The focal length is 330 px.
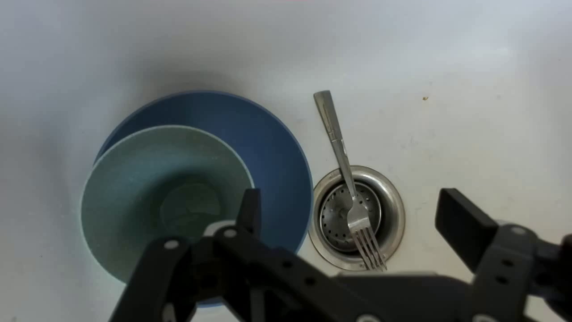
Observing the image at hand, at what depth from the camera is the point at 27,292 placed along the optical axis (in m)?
0.263

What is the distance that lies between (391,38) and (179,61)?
23.7cm

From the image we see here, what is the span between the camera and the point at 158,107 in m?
0.256

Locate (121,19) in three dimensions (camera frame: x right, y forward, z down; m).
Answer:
(-0.151, 0.296, -0.130)

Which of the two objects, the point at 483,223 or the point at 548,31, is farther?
the point at 548,31

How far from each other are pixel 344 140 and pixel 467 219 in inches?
9.34

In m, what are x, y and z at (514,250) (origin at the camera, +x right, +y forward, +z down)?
(0.068, 0.099, 0.026)

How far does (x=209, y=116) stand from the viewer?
0.902 feet

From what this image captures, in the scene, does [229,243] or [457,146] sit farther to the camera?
[457,146]

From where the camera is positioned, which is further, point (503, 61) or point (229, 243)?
point (503, 61)

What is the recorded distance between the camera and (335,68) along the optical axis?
1.207 ft

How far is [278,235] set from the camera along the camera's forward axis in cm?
27.9

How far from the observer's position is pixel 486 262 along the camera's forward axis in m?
0.092

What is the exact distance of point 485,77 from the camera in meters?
0.403

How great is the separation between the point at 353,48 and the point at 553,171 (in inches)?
11.41

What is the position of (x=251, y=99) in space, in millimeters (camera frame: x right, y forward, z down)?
(-39, 347, -68)

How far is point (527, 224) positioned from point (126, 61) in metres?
0.471

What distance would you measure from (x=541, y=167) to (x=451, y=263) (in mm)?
169

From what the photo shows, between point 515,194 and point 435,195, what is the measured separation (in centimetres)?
10.2

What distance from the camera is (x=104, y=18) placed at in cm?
29.0

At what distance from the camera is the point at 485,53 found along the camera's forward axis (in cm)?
40.3

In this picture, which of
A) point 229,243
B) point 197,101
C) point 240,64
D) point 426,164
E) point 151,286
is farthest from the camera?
point 426,164

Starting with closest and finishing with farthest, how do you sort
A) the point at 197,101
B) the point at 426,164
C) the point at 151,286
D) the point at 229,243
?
the point at 151,286 → the point at 229,243 → the point at 197,101 → the point at 426,164
